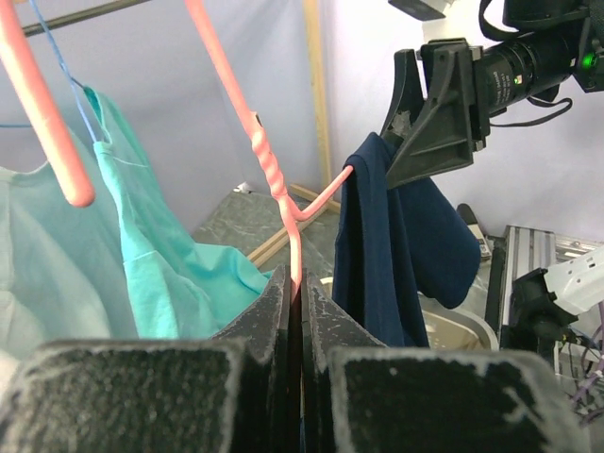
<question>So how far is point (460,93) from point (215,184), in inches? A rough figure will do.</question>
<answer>32 in</answer>
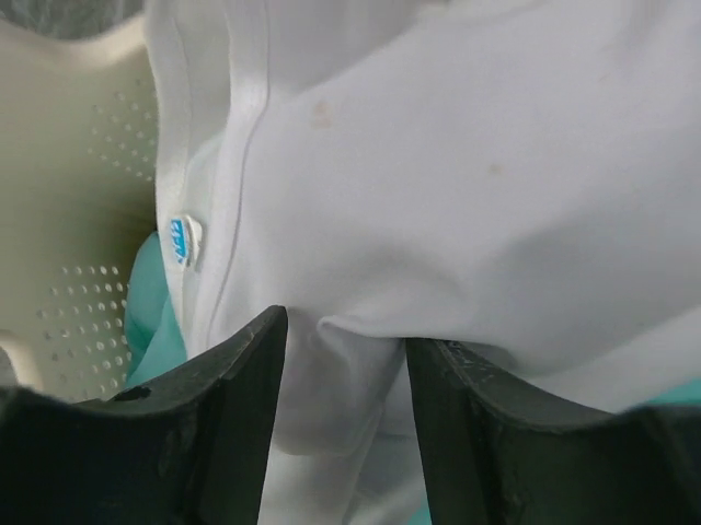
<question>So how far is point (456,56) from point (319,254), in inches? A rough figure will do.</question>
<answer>3 in</answer>
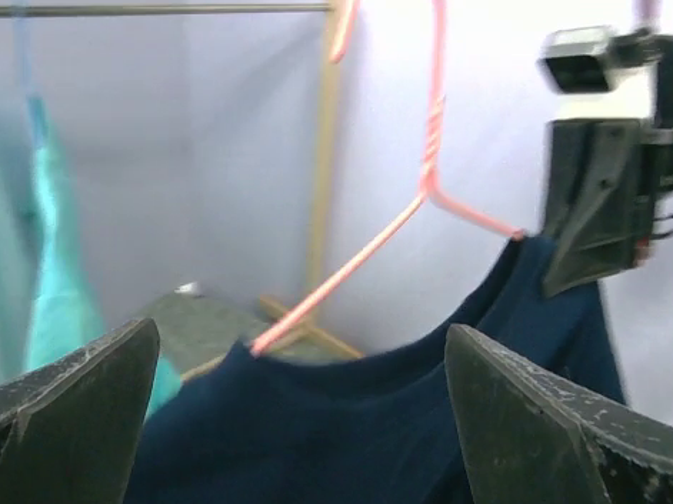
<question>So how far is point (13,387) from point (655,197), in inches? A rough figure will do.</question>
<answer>16 in</answer>
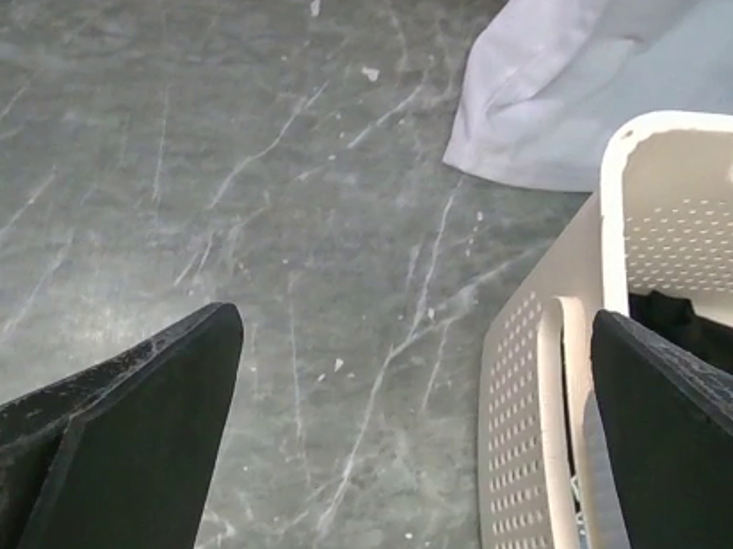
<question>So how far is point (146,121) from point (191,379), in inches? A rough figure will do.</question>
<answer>15 in</answer>
